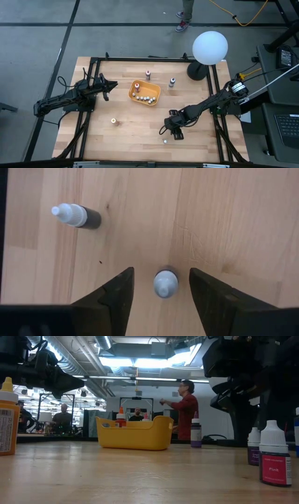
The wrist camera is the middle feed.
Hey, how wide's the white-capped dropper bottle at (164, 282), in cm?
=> About 1.7 centimeters
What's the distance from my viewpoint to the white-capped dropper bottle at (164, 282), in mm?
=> About 95 millimeters
